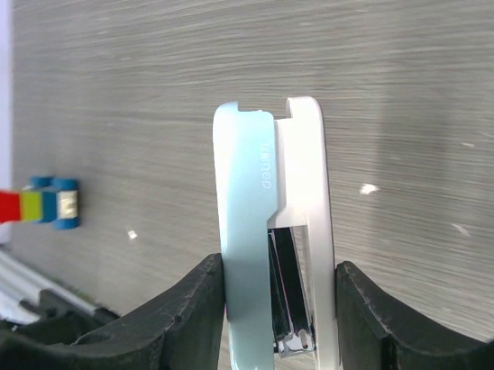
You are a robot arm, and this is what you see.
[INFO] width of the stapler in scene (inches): 1.5
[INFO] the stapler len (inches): 3.4
